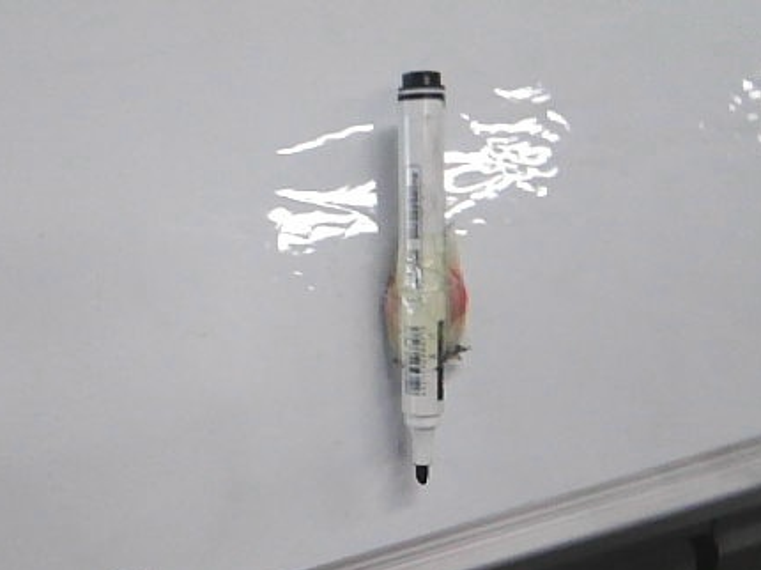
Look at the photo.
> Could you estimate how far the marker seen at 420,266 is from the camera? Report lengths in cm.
Roughly 28.9 centimetres.
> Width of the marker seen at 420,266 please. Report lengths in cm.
1.7 centimetres, roughly.
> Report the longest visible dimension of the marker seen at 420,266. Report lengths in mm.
Around 137 millimetres long.
